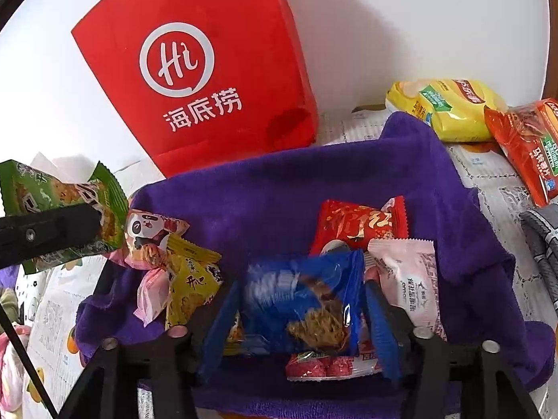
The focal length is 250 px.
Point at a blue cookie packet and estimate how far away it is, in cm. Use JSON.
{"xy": [303, 304], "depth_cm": 11.3}
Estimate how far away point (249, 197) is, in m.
0.238
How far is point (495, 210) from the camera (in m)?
0.169
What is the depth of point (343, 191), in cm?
21.5
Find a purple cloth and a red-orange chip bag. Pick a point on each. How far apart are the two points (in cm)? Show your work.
Purple cloth: at (250, 210), depth: about 23.0 cm
Red-orange chip bag: at (349, 223), depth: about 16.8 cm
Offset in the image plane: about 8.3 cm
Depth offset = 23.0 - 16.8 = 6.2 cm
Total distance = sqrt(offset in the image plane^2 + depth offset^2) = sqrt(8.3^2 + 6.2^2) = 10.4 cm
